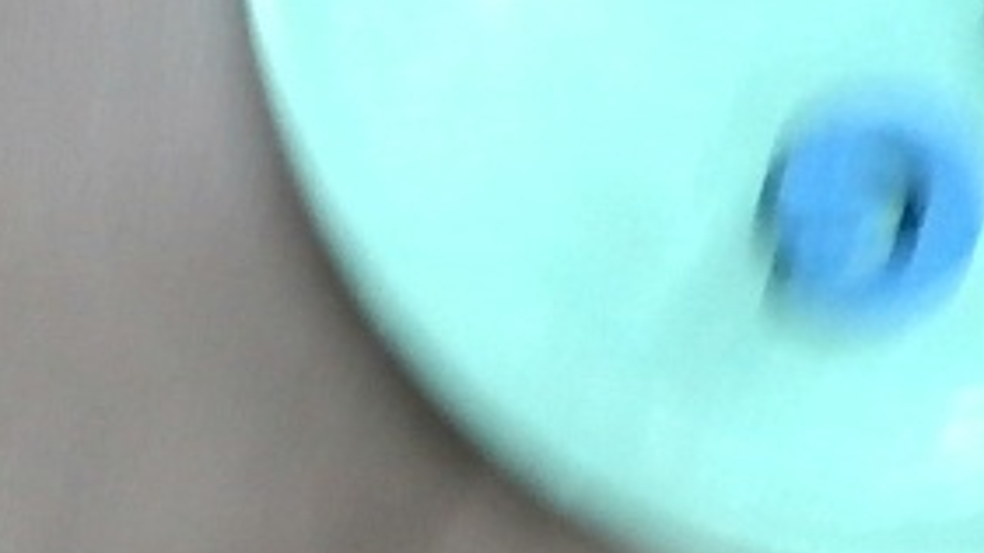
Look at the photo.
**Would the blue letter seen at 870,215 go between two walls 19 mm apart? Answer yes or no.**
No

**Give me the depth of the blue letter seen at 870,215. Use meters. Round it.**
0.20 m

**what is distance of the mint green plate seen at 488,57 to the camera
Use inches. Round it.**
8 in

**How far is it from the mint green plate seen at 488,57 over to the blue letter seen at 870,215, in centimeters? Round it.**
6 cm

